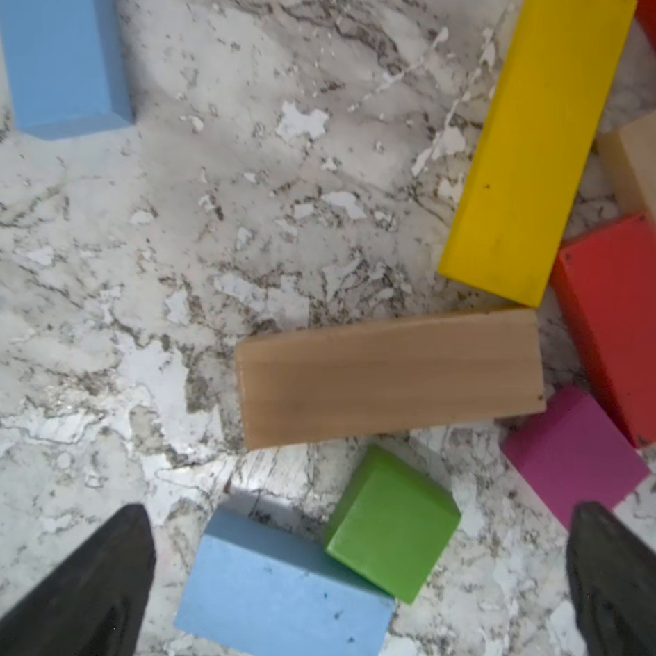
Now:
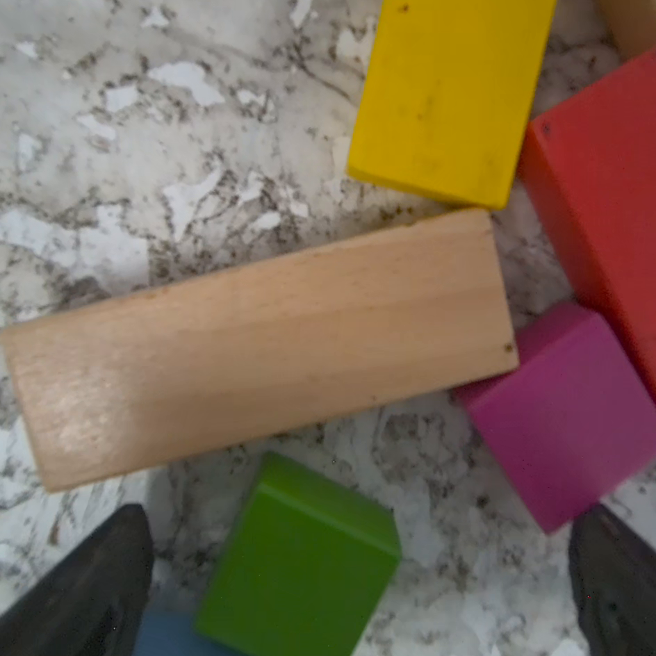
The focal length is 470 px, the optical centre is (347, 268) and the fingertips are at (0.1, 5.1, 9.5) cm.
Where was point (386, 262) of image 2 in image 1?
[465, 331]
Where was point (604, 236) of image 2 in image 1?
[600, 326]
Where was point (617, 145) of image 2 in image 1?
[611, 271]
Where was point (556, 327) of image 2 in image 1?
[572, 397]
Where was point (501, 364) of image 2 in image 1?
[535, 407]
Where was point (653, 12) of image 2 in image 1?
[638, 192]
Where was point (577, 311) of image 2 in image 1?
[583, 387]
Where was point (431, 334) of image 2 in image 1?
[490, 379]
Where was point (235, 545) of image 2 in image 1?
[349, 503]
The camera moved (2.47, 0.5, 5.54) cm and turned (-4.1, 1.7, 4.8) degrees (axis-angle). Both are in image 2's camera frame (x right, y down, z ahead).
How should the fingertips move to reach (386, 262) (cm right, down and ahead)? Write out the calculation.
Same point in image 1: (465, 331)
Lens distortion: small
Corrected for the turn = (465, 331) rotated by (4.1, -1.7, -4.8) degrees = (453, 287)
Parallax in x = 453 - 386 = 67 px
Pixels from centre = 453 - 347 = 106 px
Depth = (focal length * move right - pixels from centre * move ahead) / parallax = (470 * 2.47 - 106 * 5.54) / 67 = (1160.9 - 587.24) / 67 = 573.66 / 67 = 8.6 cm
Right of the camera = (x - centre x) * depth / focal length = (386 - 347) * 8.6 / 470 = 0.7 cm
Down from the camera = (y - centre y) * depth / focal length = (262 - 268) * 8.6 / 470 = -0.1 cm
From the fingertips = (right, down, depth) - fingertips = (0.7, -0.1, 8.6) - (0.1, 5.1, 9.5) = (0.6, -5.2, -0.9) cm
Between the fingers? no
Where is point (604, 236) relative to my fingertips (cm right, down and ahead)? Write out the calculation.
Same point in image 1: (600, 326)
Lens distortion: small, but non-square pixels can throw off triangulation
Depth by eye ~ 8.5 cm
Right of the camera = (x - centre x) * depth / focal length = (604 - 347) * 8.5 / 470 = 4.6 cm
Down from the camera = (y - centre y) * depth / focal length = (236 - 268) * 8.5 / 470 = -0.6 cm
From the fingertips = (right, down, depth) - fingertips = (4.6, -0.6, 8.5) - (0.1, 5.1, 9.5) = (4.5, -5.7, -1.0) cm
Between the fingers? no
